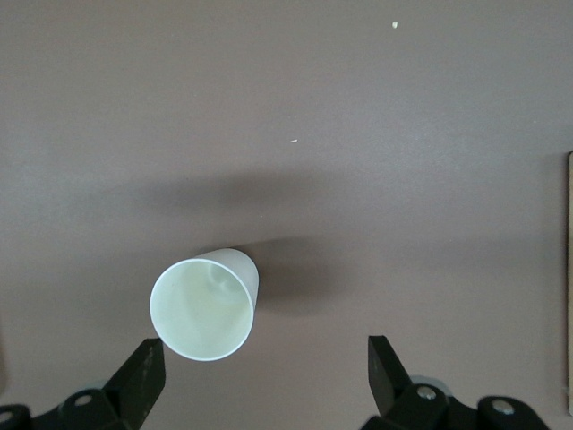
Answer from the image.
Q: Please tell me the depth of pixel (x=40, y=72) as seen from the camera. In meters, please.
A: 0.320 m from the camera.
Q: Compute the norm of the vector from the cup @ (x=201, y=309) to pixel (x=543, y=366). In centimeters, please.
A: Looks like 31.0 cm.
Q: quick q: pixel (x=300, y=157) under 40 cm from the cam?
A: Yep
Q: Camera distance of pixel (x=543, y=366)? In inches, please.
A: That's 12.3 in.
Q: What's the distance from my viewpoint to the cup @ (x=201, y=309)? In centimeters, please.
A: Approximately 29.5 cm.
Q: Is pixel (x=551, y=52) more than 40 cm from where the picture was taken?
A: Nope
